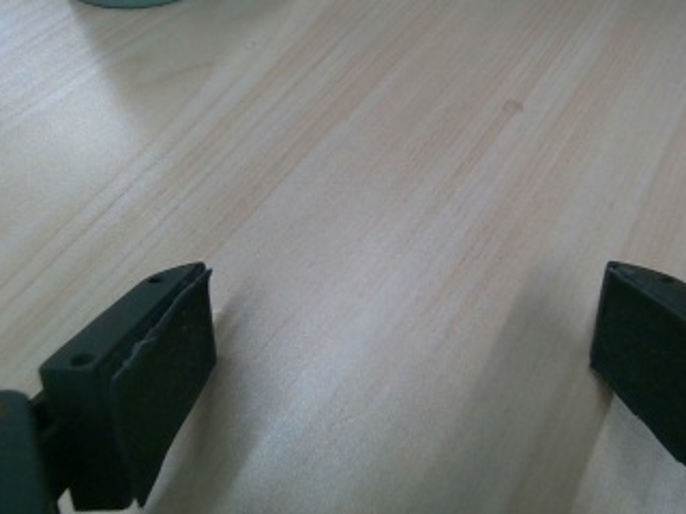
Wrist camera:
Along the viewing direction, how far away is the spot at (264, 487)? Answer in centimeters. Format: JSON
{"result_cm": 9.0}
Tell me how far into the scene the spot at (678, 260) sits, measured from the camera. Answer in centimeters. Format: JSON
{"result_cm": 11.3}
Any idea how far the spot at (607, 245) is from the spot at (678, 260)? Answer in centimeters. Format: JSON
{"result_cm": 1.7}
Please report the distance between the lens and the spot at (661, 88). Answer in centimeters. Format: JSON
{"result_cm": 14.1}
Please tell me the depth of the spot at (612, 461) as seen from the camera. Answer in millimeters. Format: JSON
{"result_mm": 91}
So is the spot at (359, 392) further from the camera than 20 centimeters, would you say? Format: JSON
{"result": false}
